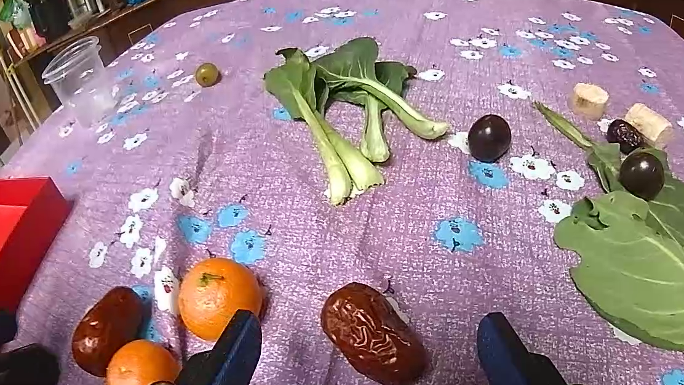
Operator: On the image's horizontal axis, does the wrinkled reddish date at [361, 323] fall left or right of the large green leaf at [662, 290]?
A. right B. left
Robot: B
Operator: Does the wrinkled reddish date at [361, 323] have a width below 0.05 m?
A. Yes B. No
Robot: A
